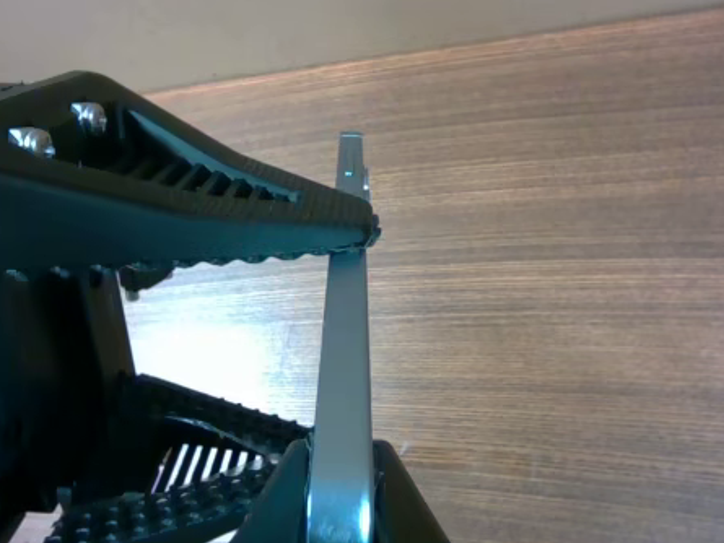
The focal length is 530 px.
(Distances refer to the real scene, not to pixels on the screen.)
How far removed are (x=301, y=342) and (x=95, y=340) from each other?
294 mm

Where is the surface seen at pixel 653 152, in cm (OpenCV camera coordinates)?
(23.0, -9.4, 42.4)

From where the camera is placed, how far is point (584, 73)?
18.45 inches

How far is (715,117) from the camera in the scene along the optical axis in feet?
1.385

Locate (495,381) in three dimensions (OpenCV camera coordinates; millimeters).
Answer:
(96, 79, 384)

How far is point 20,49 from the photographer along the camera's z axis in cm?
56.1

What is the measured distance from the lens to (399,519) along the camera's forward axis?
64mm

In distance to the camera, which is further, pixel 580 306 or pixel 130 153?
pixel 580 306

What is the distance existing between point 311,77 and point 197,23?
12.3 cm

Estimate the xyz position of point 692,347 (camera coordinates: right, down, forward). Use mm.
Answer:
(222, 51, 362)

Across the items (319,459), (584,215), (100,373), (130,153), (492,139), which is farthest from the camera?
(492,139)

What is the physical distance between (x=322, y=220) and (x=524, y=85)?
1.423 ft

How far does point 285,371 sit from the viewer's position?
1.400 ft

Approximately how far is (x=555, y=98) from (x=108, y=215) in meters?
0.456

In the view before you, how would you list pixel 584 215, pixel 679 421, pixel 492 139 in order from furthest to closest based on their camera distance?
pixel 492 139 > pixel 584 215 > pixel 679 421

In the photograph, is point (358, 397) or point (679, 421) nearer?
point (358, 397)

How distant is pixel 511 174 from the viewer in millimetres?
447

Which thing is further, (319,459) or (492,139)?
(492,139)

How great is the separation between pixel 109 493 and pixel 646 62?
0.505 m

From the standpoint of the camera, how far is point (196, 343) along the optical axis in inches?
18.06

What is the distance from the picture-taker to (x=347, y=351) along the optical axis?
3.65 inches

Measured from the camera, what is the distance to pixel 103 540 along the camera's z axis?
0.125 m

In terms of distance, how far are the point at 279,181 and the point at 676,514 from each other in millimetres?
343
